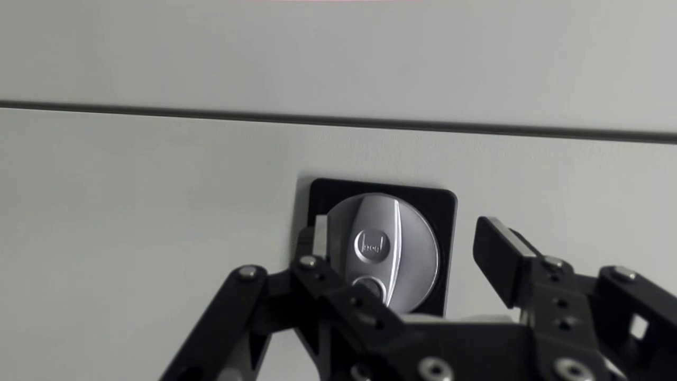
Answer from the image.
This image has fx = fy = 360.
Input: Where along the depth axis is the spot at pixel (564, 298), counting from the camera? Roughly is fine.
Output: roughly 0.09m
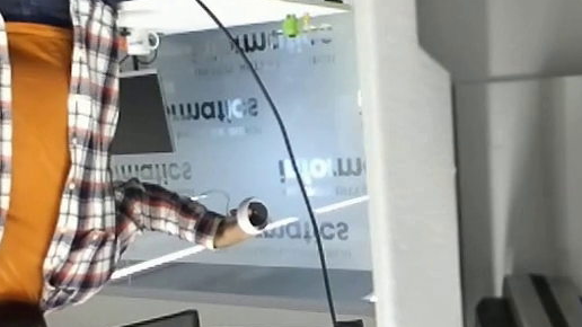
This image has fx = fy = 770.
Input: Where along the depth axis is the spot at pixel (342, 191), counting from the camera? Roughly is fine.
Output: roughly 3.66m
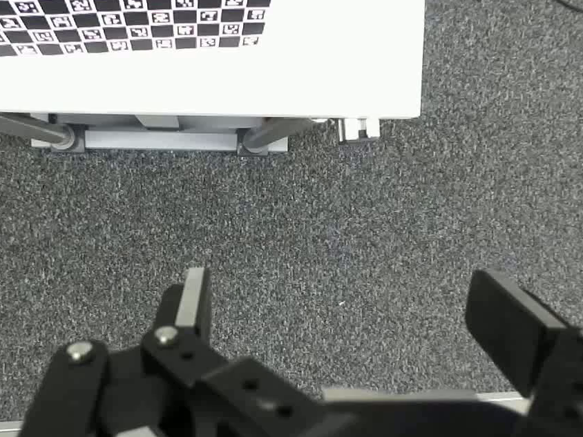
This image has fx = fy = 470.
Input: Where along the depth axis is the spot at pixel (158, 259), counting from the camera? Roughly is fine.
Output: roughly 1.21m
